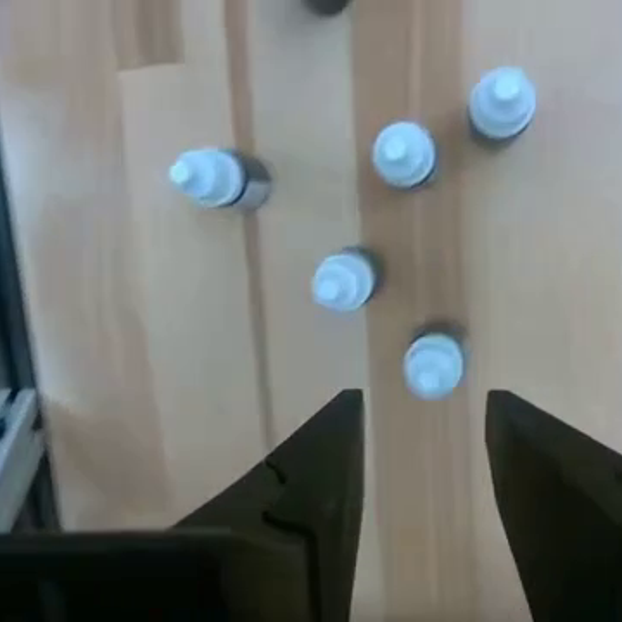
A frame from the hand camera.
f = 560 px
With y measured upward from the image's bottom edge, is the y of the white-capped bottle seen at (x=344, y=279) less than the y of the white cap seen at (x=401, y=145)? yes
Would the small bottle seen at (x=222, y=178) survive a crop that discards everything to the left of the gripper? no
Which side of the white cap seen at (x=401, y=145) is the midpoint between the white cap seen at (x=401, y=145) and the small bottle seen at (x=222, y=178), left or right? left
